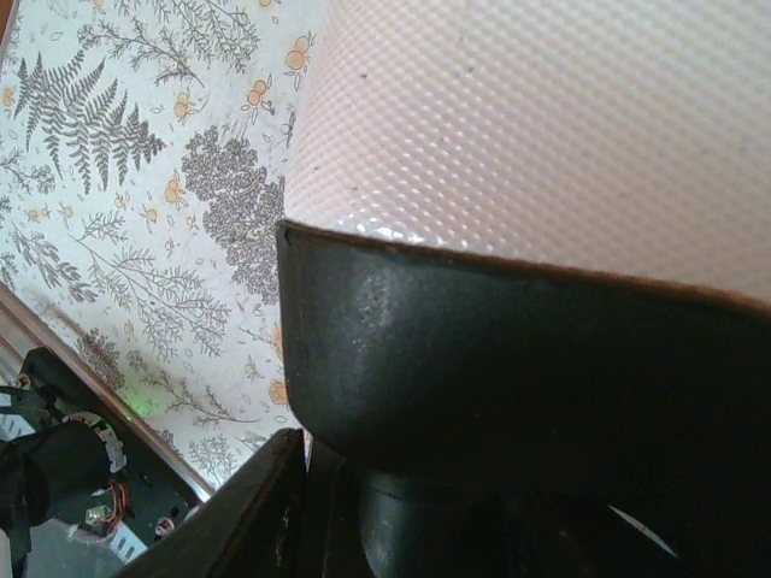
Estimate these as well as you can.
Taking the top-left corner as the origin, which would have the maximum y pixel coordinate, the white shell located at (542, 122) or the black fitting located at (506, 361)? The black fitting
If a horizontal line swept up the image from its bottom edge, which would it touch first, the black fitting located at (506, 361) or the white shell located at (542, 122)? The black fitting
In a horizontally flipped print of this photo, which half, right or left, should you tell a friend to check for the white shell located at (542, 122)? Left
